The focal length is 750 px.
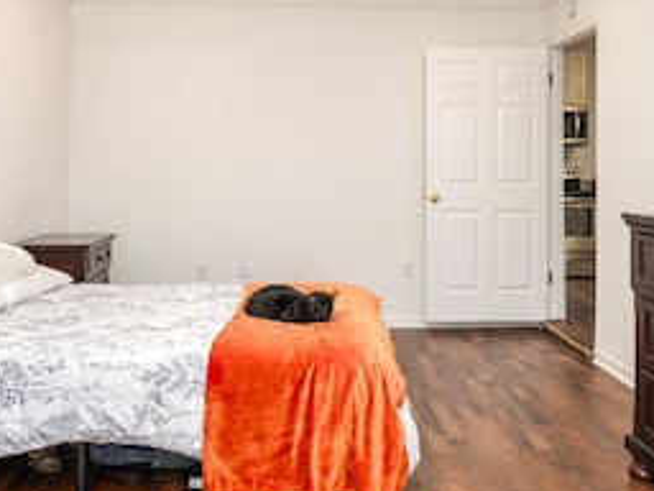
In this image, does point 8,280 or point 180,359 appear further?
point 8,280

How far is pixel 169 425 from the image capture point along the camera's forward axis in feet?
9.12

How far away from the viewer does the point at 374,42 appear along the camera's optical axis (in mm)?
5689

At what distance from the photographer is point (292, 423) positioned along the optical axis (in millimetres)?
2734

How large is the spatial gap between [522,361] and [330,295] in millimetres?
1932

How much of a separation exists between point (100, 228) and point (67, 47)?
4.54 ft

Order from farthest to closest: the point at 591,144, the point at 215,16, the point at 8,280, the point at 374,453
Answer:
the point at 591,144
the point at 215,16
the point at 8,280
the point at 374,453

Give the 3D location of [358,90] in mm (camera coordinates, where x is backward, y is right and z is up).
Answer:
(-5728, 254, 1228)

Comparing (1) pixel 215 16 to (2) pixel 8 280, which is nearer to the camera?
(2) pixel 8 280

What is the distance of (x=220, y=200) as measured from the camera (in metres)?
5.79

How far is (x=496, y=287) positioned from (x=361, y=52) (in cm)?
209

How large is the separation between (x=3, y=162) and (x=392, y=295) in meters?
2.93

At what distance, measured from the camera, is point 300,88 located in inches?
225

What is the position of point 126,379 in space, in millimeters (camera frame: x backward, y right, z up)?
(-2773, -711, -460)

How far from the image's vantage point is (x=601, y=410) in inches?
153

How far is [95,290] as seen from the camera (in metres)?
3.94

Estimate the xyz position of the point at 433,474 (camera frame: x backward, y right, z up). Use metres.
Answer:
(-3.11, 0.43, -0.90)

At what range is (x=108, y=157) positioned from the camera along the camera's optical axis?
5.72 metres

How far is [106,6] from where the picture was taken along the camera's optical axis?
220 inches

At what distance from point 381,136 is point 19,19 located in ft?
8.82

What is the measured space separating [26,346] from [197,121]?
3147 mm

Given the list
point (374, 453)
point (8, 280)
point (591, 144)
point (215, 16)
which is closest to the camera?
point (374, 453)

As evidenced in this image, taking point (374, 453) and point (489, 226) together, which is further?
point (489, 226)
